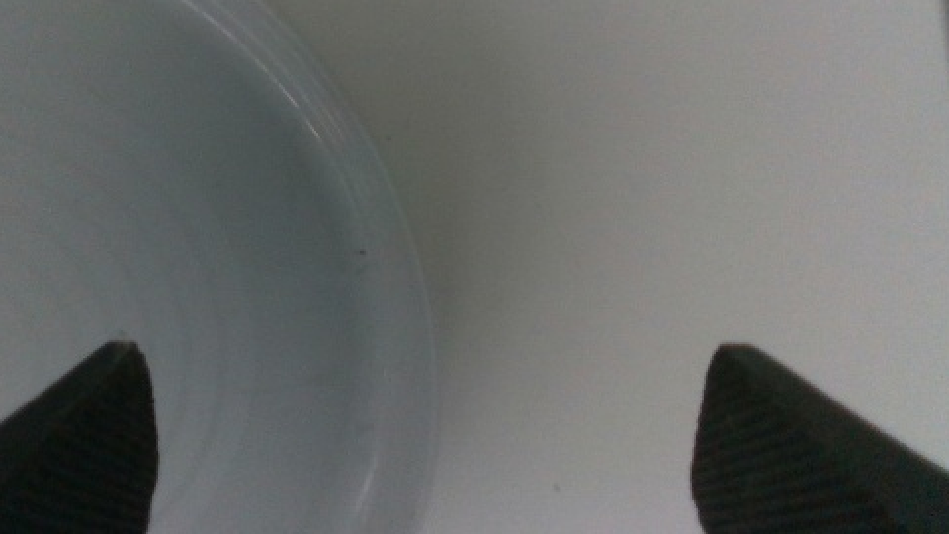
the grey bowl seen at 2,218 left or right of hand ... left
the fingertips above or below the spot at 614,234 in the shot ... below
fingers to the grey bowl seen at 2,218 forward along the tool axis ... 0.06 meters
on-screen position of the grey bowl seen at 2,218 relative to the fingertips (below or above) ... above
